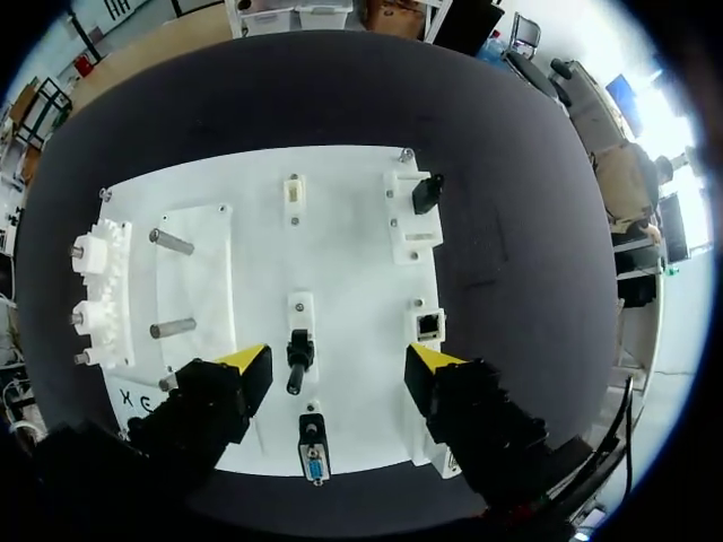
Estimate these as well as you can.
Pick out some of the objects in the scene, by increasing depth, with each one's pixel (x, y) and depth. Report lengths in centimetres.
1. metal peg: [157, 236]; 9.6 cm
2. metal peg: [170, 329]; 10.0 cm
3. white assembly board: [223, 248]; 14.0 cm

